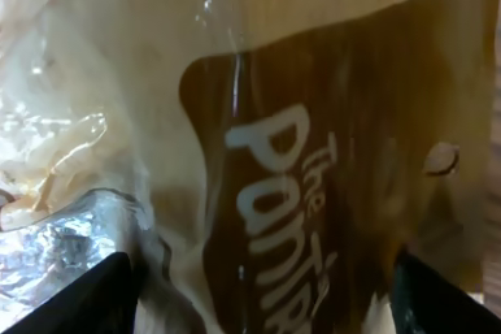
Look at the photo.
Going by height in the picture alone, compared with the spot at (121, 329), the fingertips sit higher.
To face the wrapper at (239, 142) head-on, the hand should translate 0.5 cm left and 3.6 cm up.
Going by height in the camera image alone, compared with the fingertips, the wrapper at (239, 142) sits higher.
